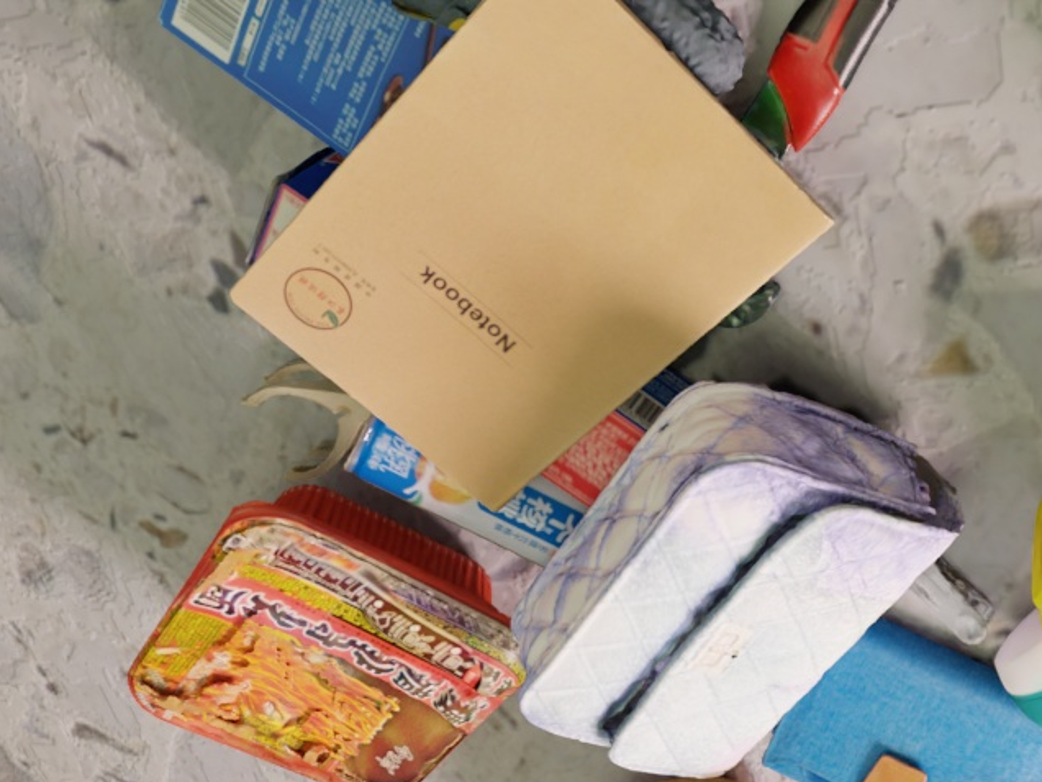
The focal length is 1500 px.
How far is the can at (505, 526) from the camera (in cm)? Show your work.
Edge pixels: (359, 436), (569, 536)
Physical size ≈ 10.9 cm
Apparent size = √((569 − 359)² + (536 − 436)²) = 233 px
Distance from the camera = focal length × physical size / apparent size = 1500 × 10.9 / 233 = 70.2 cm
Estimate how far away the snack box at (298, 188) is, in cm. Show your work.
Edge pixels: (282, 173), (634, 449)
Physical size ≈ 20.0 cm
Apparent size = √((634 − 282)² + (449 − 173)²) = 447 px
Distance from the camera = focal length × physical size / apparent size = 1500 × 20.0 / 447 = 67.1 cm
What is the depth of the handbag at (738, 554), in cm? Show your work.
Edge pixels: (872, 425), (611, 763)
Physical size ≈ 18.9 cm
Apparent size = √((872 − 611)² + (763 − 425)²) = 427 px
Distance from the camera = focal length × physical size / apparent size = 1500 × 18.9 / 427 = 66.4 cm
